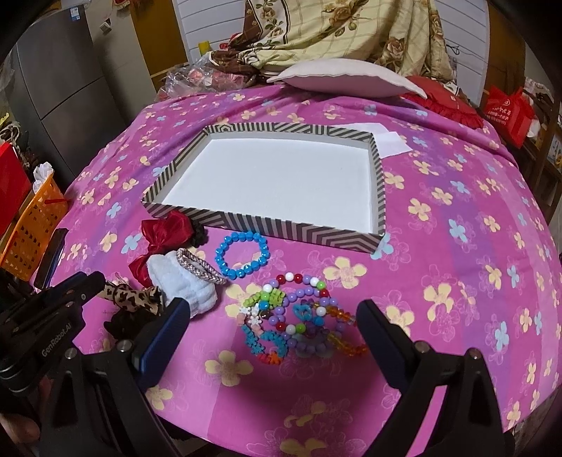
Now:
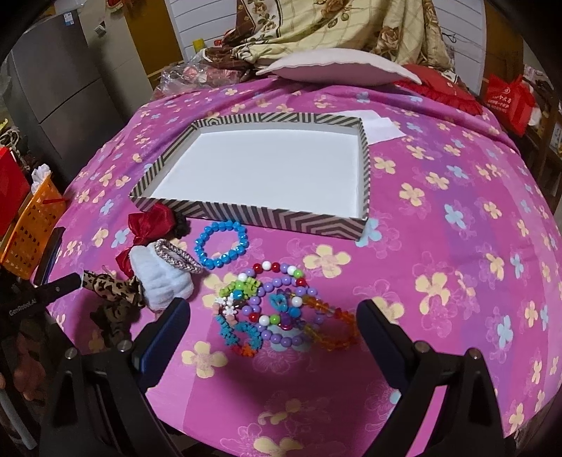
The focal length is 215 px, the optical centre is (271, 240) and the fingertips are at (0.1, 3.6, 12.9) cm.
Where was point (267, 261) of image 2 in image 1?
[289, 272]
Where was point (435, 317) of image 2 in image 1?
[441, 324]
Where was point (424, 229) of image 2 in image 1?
[431, 243]
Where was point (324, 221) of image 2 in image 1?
[345, 236]
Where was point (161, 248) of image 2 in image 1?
[183, 258]
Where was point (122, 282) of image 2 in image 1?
[142, 292]
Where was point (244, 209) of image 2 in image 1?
[267, 221]
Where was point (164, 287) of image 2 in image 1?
[190, 299]
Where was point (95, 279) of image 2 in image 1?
[115, 289]
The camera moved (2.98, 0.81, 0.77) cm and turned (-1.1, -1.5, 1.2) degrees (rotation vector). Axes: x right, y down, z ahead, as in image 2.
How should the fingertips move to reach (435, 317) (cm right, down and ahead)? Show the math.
Match in image 1: (441, 324)
Lens distortion: too large to triangulate
Estimated depth ≈ 15.4 cm
Right of the camera ≈ 16.0 cm
Down from the camera ≈ 7.5 cm
Offset = (right, down, depth) - fingertips = (16.0, 7.5, 15.4) - (0.1, 3.6, 12.9) = (15.9, 3.9, 2.5) cm
Would the fingertips close on that exact spot? no
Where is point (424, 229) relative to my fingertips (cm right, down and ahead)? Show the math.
Match in image 1: (431, 243)
Lens distortion: too large to triangulate
Estimated depth ≈ 20.8 cm
Right of the camera ≈ 18.3 cm
Down from the camera ≈ -1.3 cm
Offset = (right, down, depth) - fingertips = (18.3, -1.3, 20.8) - (0.1, 3.6, 12.9) = (18.2, -4.9, 7.9) cm
Would the fingertips close on that exact spot? no
